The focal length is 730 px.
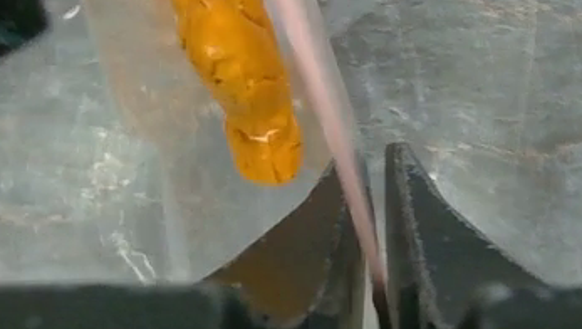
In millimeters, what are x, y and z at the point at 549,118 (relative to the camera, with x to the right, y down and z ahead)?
(110, -19, 296)

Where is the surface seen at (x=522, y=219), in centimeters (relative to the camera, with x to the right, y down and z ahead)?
(9.6, 2.3, 29.5)

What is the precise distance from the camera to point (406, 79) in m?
0.301

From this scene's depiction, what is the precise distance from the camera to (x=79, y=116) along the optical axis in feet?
1.019

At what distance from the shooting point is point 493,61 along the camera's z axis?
29.8 cm

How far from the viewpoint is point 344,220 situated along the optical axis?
0.104 meters

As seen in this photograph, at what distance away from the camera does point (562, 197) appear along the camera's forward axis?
294 mm

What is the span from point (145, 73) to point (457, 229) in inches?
9.16

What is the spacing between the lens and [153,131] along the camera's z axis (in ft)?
1.011

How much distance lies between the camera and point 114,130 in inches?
12.18

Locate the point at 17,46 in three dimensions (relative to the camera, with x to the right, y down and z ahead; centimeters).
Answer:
(-4.2, -1.9, 11.7)

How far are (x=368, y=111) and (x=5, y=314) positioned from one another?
270 mm

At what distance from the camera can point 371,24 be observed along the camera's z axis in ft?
0.992

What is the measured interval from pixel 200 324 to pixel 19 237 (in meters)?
0.294

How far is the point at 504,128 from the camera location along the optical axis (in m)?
0.297

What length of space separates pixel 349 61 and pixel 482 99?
58mm
